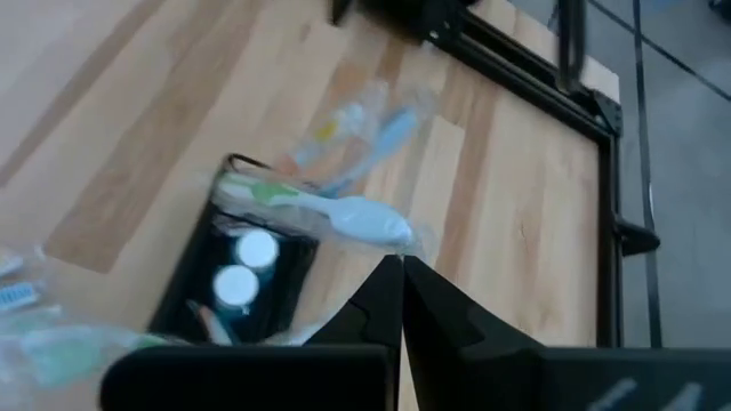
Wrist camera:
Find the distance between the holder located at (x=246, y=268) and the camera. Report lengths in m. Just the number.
0.216
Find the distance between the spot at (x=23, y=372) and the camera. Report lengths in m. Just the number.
0.240
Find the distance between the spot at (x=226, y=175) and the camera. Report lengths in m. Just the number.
0.228
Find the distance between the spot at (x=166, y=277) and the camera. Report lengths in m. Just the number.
0.289
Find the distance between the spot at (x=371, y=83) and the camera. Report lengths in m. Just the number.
0.432
